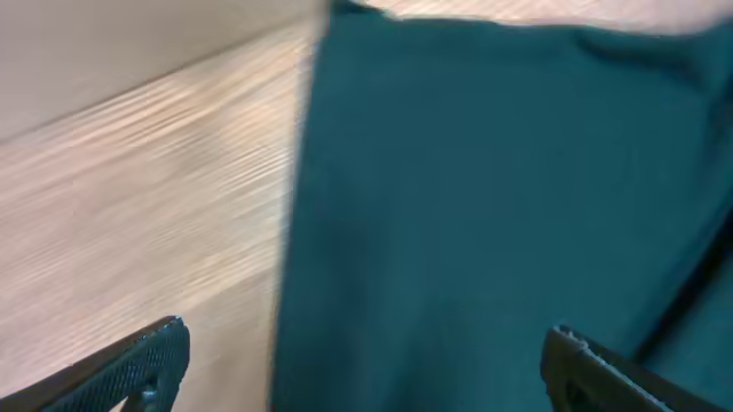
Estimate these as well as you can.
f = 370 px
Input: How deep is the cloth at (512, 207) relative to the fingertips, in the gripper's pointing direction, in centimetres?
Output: 14.3
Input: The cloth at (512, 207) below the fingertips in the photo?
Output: no
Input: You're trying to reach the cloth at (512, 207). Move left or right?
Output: right
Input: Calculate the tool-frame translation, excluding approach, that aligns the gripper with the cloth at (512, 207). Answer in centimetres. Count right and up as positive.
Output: (9.3, -3.2)
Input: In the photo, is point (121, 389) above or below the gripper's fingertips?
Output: below
